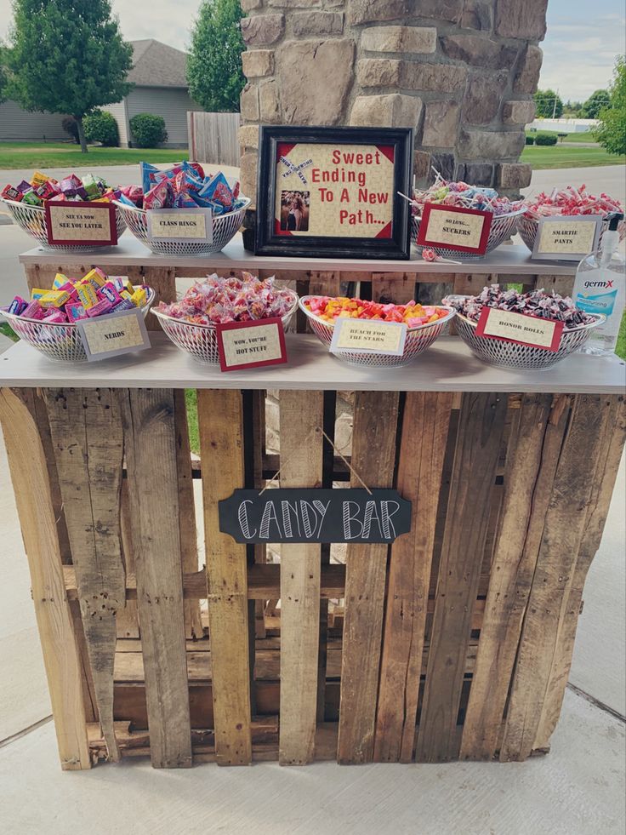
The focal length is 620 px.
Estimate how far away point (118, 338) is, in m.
1.214
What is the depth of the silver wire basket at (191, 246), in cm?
145.4
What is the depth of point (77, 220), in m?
1.435
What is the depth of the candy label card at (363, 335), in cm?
118.3
